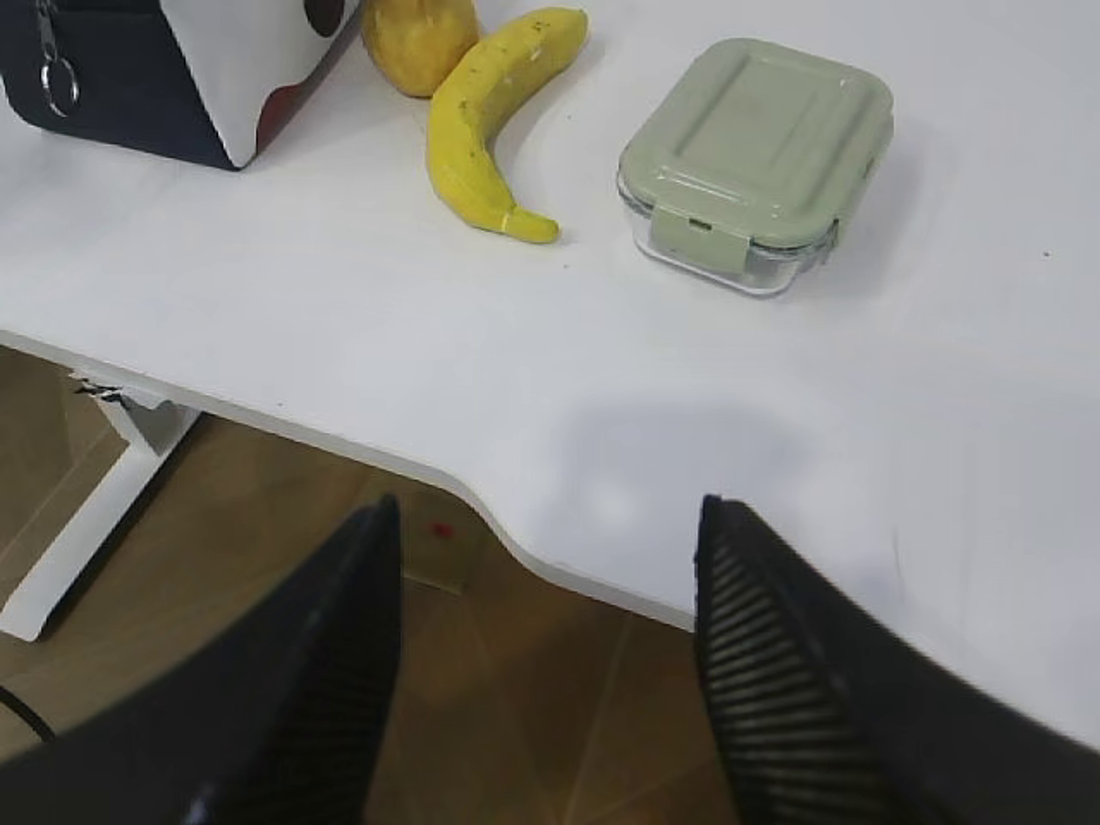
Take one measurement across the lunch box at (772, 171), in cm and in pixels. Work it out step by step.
Physical size: about 10.6 cm
Edge pixels: (653, 112), (853, 212)
Apparent size = sqrt((853 - 653)^2 + (212 - 112)^2) = 224 px
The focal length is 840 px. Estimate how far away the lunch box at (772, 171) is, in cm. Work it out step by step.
Depth = focal length * physical size / apparent size = 840 * 10.6 / 224 = 39.8 cm
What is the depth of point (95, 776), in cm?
6.2
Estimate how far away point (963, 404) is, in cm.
37.8
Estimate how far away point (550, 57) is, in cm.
49.6
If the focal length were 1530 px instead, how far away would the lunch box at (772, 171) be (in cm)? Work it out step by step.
Depth = focal length * physical size / apparent size = 1530 * 10.6 / 224 = 72.4 cm
